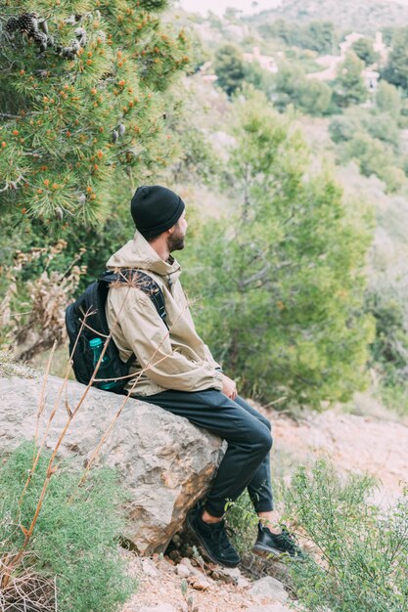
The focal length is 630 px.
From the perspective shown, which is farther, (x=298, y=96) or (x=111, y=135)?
(x=298, y=96)

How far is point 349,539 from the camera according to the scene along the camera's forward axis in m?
2.73

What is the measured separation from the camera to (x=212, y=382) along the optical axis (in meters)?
3.36

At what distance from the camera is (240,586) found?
3.40m

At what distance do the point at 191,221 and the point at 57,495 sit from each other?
5.47 m

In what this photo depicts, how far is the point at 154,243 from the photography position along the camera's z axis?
11.5 ft

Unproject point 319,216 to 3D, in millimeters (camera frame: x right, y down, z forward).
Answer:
(1498, -1162, 8117)

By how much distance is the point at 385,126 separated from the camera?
33.8 metres

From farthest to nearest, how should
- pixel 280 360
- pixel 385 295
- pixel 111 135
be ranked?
1. pixel 385 295
2. pixel 280 360
3. pixel 111 135

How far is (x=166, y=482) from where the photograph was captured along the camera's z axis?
327cm

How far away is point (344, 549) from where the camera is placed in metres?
2.47

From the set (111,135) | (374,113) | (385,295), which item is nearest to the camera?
(111,135)

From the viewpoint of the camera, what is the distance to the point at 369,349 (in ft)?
42.3

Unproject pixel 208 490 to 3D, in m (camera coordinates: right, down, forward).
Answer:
(0.03, 1.07, 3.62)

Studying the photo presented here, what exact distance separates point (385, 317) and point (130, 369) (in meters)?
11.1

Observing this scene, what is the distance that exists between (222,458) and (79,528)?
4.53 feet

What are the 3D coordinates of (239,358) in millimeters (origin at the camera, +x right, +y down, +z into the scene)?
(485, 721, 8617)

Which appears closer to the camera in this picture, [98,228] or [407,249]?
[98,228]

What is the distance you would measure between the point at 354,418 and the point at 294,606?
8.28m

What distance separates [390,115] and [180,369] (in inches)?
1443

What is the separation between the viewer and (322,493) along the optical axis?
9.13 feet

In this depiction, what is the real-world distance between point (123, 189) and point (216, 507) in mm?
3953

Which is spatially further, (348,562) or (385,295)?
(385,295)
